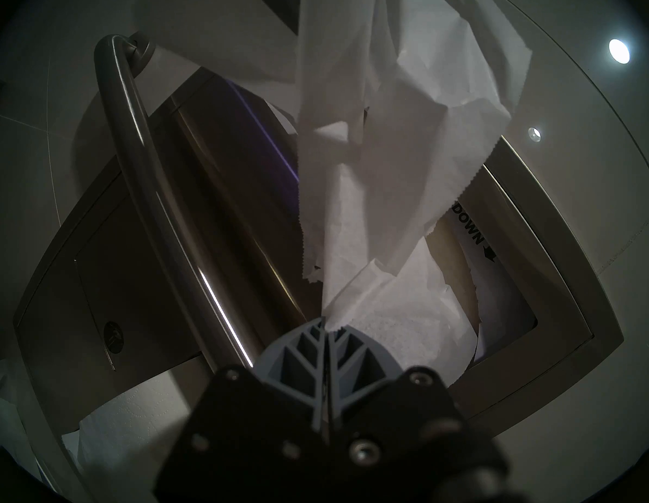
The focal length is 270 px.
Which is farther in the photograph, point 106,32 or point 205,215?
point 106,32

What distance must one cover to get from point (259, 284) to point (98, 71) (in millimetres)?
286

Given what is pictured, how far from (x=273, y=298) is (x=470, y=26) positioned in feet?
0.757

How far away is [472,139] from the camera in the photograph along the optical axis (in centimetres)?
11.5

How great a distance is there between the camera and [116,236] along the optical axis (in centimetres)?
27.7

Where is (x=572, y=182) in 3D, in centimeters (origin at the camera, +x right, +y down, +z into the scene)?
(19.3, -5.3, 17.3)

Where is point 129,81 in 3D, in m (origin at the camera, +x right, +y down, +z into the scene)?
(-0.193, -0.168, 0.221)

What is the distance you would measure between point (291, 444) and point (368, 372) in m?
0.037

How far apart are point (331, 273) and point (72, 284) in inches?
14.96

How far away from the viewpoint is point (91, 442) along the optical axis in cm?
20.8

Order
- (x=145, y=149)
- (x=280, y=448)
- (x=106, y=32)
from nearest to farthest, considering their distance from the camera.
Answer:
(x=280, y=448) → (x=145, y=149) → (x=106, y=32)

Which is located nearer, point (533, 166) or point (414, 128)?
point (414, 128)

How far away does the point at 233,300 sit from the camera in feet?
0.606

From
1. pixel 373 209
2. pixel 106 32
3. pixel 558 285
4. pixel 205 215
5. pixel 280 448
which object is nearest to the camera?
pixel 280 448

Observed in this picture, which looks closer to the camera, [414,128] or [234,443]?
[234,443]

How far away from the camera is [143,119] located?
0.688ft

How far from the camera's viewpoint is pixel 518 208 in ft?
0.587

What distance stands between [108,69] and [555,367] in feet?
1.587

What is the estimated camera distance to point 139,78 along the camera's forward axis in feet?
0.958

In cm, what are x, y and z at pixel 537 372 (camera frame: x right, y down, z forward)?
(15.8, 9.0, 16.9)

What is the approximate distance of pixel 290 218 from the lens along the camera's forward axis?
8.88 inches

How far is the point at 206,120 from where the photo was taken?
0.251 meters

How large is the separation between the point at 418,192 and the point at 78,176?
1.448ft
